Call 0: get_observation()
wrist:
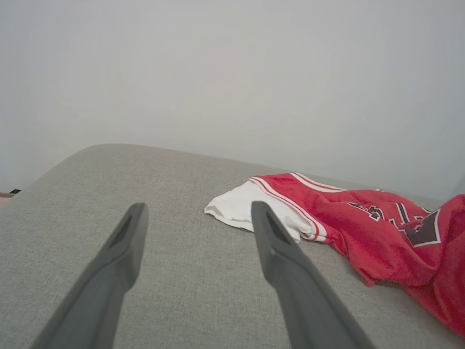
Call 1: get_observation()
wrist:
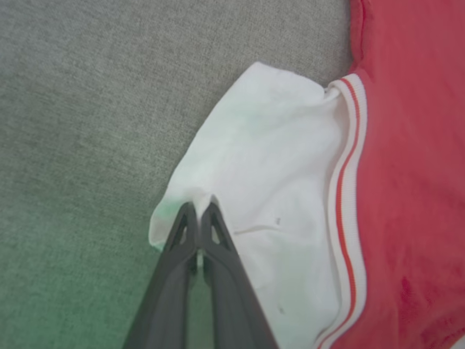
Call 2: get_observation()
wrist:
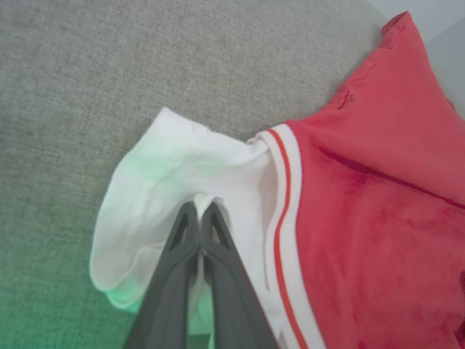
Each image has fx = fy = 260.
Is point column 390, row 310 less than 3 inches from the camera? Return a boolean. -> False
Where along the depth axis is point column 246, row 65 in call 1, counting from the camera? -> 5.2 inches.
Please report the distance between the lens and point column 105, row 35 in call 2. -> 4.3 inches.
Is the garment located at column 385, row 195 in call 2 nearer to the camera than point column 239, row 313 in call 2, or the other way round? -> Point column 239, row 313 in call 2.
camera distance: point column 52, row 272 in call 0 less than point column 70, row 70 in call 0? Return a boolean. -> True
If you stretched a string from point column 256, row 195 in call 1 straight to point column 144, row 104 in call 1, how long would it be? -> 2.5 inches.
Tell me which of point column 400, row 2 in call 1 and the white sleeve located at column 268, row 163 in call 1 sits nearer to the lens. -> The white sleeve located at column 268, row 163 in call 1.
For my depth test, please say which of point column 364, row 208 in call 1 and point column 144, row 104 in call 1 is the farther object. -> Point column 364, row 208 in call 1.
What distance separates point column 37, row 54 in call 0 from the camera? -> 25.1 inches.
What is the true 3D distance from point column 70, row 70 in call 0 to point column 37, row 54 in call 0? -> 3.7 inches.
